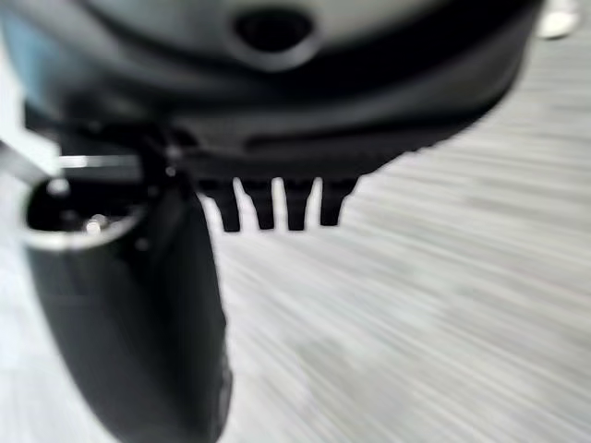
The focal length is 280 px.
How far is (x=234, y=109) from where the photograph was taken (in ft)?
0.200

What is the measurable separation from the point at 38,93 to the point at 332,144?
0.206 ft

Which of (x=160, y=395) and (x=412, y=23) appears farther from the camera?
(x=160, y=395)

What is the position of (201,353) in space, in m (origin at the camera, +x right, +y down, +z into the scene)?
(-0.030, 0.040, 0.091)

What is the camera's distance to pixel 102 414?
8.6 cm

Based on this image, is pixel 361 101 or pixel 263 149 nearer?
pixel 361 101

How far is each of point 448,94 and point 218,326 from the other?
3.66 inches

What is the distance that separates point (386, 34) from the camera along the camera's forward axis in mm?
61

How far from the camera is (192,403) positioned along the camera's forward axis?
92 millimetres

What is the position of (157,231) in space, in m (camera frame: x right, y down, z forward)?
(-0.034, 0.000, 0.068)

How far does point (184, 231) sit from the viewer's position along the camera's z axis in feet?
0.249

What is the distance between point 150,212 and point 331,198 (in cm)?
10.8

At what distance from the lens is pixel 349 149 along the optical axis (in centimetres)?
7.8

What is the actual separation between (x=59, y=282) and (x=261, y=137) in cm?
5.9

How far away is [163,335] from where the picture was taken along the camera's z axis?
78 millimetres

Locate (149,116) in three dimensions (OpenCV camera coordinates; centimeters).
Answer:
(-2.8, -2.2, 5.4)

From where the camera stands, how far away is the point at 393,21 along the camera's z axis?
2.39 inches

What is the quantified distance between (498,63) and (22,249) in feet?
0.349

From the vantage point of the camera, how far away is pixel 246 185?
0.134 meters

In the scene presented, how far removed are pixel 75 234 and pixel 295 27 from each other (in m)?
0.066
